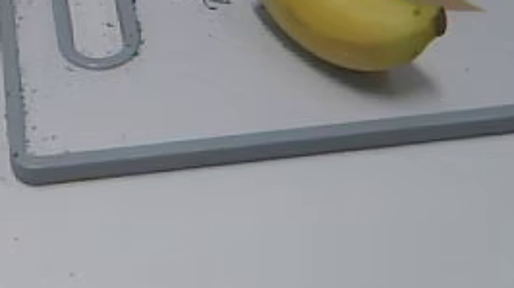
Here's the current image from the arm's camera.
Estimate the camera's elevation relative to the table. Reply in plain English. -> The lens's height over the table is 32.7 centimeters.
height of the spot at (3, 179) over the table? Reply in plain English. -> The spot at (3, 179) is 0.0 centimeters above the table.
